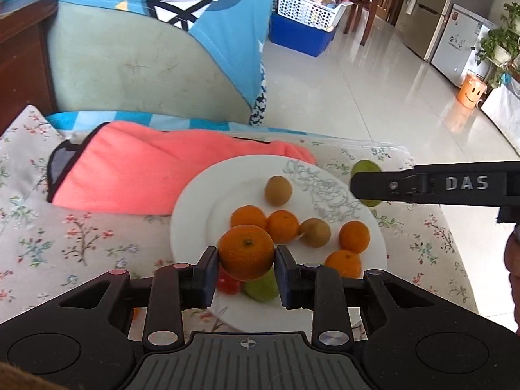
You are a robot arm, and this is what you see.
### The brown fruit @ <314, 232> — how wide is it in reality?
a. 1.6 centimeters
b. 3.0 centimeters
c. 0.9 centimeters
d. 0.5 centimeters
b

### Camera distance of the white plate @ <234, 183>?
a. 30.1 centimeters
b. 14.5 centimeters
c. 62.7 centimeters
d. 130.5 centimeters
a

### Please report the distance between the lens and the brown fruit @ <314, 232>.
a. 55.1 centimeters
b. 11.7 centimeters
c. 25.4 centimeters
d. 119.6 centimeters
c

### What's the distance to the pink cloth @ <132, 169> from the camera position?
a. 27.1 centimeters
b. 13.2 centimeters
a

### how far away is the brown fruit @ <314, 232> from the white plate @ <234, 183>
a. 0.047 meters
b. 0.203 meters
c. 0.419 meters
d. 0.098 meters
d

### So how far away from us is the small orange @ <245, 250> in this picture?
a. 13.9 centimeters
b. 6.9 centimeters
a

